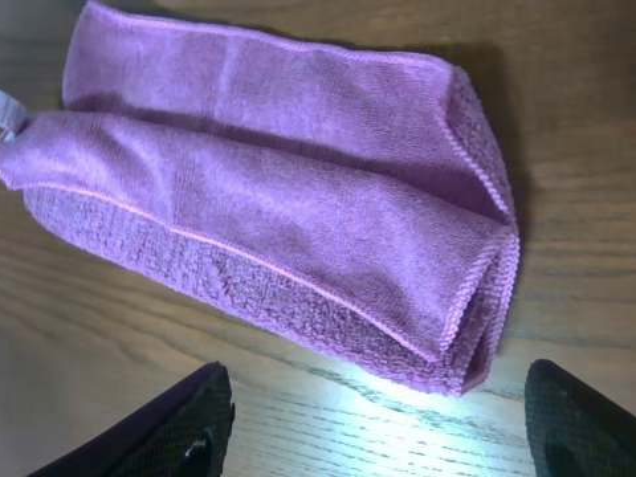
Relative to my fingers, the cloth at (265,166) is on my left.
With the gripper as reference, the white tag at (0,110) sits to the left.
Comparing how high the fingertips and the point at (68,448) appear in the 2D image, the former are higher.
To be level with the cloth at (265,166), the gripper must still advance 12.3cm.
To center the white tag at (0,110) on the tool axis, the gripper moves 21.6cm to the left and 3.5cm up.
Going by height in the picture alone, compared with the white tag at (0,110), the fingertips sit lower.
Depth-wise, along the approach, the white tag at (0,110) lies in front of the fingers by 18.1cm.
